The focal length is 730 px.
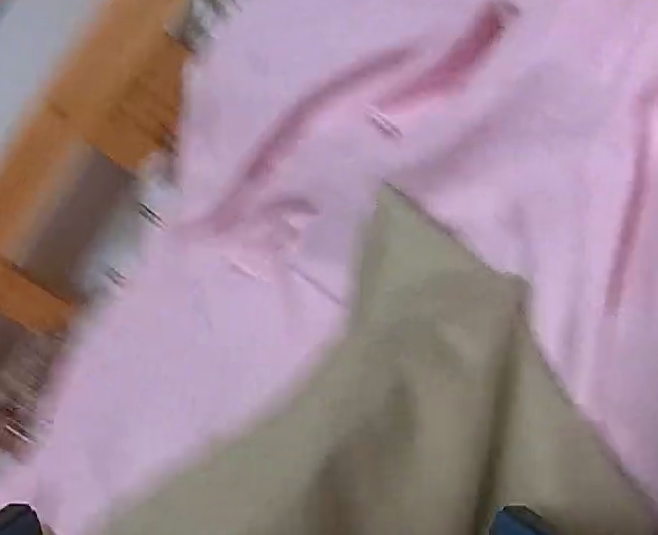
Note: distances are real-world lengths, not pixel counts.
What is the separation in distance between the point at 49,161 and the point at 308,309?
34.4 centimetres

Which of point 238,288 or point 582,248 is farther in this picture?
point 238,288

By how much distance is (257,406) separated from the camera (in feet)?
1.167

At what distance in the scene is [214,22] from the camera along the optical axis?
0.474 meters

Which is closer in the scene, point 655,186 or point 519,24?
point 655,186

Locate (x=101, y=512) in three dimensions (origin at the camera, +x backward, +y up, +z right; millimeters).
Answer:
(-426, -153, -143)

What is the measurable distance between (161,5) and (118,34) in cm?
4.2

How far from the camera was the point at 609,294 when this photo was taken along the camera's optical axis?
6.77 inches

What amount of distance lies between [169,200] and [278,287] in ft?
0.566

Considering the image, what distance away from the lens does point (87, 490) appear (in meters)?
0.448

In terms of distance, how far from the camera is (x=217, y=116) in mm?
429

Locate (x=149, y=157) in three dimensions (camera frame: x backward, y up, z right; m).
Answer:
(-0.605, 0.095, -0.151)

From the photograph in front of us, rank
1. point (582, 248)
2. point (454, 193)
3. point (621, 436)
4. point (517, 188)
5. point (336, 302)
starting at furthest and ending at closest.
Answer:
point (336, 302), point (454, 193), point (517, 188), point (582, 248), point (621, 436)

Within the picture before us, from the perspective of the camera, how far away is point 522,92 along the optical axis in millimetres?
225

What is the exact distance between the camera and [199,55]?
18.90 inches

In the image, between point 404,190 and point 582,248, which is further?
point 404,190

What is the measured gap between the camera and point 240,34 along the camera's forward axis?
0.410 m

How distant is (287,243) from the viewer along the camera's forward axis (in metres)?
0.369

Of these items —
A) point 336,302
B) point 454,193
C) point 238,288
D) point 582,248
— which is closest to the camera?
point 582,248

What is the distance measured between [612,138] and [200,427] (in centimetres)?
27.4

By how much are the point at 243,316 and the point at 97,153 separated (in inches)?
11.67

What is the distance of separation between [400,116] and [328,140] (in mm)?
49

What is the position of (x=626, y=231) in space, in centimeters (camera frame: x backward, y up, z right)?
(-17.2, 1.0, 7.4)
